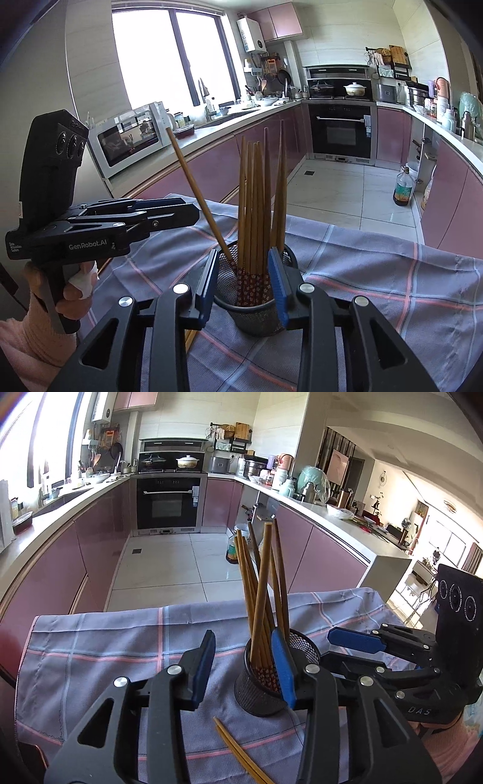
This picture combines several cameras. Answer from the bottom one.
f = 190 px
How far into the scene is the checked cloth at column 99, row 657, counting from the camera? approximately 20 centimetres
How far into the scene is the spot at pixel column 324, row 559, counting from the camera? approximately 92 centimetres
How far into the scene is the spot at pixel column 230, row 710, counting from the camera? approximately 21 centimetres
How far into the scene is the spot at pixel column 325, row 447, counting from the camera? approximately 257 centimetres
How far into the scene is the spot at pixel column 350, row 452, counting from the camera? approximately 273 centimetres
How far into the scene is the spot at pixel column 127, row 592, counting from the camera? approximately 130 centimetres
